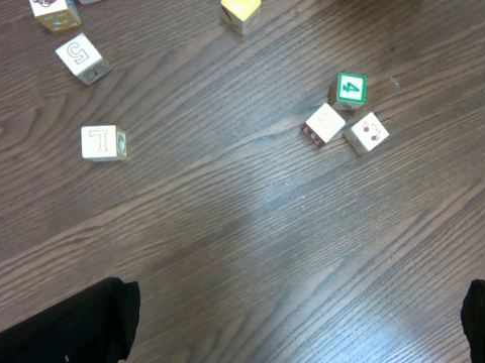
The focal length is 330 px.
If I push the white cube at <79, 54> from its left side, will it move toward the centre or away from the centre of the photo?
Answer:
toward the centre
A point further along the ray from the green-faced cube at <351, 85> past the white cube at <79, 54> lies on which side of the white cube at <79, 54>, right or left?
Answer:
left
